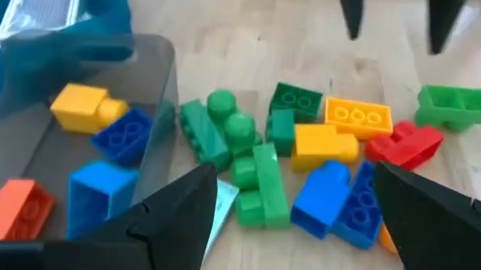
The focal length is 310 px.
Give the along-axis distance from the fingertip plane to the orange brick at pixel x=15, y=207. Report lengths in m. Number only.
0.080
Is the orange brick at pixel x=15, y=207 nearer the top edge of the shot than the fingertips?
no
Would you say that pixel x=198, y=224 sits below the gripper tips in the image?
yes
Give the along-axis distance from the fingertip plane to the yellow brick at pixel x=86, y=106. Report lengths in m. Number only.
0.162
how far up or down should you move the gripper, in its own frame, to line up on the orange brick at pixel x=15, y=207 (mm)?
down 75
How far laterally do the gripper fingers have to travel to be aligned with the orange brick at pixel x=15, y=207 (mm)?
left 183
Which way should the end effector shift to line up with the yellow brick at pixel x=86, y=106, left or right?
left
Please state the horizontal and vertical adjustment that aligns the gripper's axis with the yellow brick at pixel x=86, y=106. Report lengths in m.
left 0.168, then down 0.027
